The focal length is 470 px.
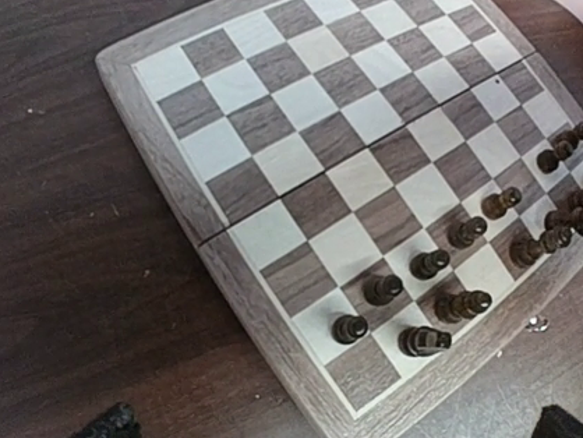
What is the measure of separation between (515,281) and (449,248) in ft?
0.16

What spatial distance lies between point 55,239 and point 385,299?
7.65 inches

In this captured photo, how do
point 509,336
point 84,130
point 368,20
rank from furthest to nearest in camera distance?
point 368,20
point 84,130
point 509,336

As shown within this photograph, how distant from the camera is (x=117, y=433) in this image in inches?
3.48

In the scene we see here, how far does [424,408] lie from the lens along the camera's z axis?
9.15 inches

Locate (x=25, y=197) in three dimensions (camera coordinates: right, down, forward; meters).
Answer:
(-0.168, -0.012, 0.265)

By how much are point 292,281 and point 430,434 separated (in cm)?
12.6

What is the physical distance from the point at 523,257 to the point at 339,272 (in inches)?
4.50

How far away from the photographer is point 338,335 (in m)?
0.24

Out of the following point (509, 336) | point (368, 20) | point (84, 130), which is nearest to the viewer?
point (509, 336)

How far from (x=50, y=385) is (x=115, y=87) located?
17.9 cm

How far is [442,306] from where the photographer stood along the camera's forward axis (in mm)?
245

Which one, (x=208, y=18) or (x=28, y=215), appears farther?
(x=208, y=18)

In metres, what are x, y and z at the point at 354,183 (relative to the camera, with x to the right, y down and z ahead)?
(0.036, -0.020, 0.264)

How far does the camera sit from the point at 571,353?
275mm

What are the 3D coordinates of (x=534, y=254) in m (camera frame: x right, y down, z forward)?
(0.146, 0.023, 0.256)

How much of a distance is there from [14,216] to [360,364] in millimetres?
223

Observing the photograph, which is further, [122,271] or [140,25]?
[140,25]

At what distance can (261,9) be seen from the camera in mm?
294

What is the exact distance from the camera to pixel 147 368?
246mm

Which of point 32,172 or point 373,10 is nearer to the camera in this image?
point 32,172

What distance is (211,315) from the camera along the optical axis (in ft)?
0.85

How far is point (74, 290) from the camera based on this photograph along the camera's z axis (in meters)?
0.25
